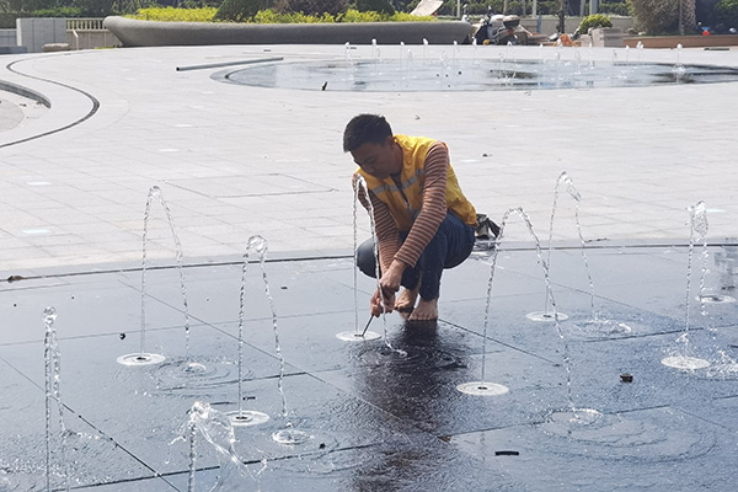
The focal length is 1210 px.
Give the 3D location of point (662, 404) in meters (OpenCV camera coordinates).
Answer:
(1.19, 0.64, 4.90)

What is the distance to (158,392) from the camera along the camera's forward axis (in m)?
5.03

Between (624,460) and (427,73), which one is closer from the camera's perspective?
(624,460)

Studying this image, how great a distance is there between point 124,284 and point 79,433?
7.99 feet

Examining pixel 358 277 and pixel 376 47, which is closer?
pixel 358 277

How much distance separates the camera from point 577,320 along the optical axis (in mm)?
6207

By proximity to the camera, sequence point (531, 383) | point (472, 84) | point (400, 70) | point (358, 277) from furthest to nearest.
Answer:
point (400, 70), point (472, 84), point (358, 277), point (531, 383)

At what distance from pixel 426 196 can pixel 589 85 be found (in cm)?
1595

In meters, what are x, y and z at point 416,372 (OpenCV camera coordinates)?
(0.21, 0.55, 5.32)

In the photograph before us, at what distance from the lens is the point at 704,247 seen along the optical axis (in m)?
7.86

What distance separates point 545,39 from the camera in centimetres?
3994

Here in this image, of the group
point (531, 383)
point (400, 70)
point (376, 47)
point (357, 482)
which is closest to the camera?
point (357, 482)

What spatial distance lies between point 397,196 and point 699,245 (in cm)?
294

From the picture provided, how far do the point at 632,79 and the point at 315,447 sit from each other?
62.8ft

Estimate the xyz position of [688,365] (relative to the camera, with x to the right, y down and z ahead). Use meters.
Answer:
(1.43, 0.54, 5.42)

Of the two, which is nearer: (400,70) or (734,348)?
(734,348)

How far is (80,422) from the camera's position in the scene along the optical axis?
462cm

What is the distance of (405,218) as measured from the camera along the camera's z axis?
5.97 metres

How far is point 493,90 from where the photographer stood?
20.1 metres

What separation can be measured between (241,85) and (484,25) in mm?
17635

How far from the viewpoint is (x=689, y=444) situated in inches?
174

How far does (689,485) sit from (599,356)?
1.60 meters

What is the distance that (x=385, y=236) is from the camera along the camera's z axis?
19.5 ft
